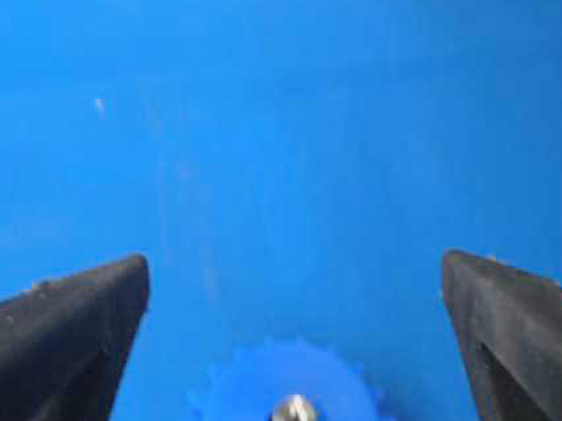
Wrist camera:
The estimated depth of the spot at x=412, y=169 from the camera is 330 millimetres.
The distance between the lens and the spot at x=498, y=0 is 383 millimetres.
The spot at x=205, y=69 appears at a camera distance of 356 millimetres.
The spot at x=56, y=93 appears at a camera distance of 347 millimetres.
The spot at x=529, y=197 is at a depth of 324 millimetres.
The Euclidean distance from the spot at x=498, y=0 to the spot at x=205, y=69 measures 135 millimetres.
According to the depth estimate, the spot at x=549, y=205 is 322 millimetres from the camera.
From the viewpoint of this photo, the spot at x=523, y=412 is 123 millimetres away.
